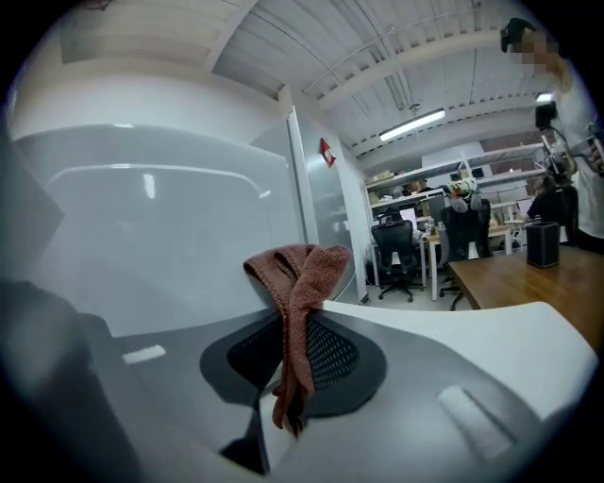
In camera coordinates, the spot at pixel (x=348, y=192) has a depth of 2.18 m.
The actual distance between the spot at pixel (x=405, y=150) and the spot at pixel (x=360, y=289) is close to 3.08 m.
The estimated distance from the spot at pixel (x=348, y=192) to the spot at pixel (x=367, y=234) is 0.92 m.
